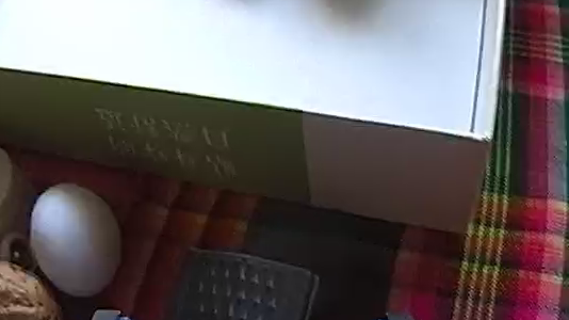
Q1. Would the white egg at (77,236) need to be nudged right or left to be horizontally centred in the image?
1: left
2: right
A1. 2

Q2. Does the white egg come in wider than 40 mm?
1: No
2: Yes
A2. 1

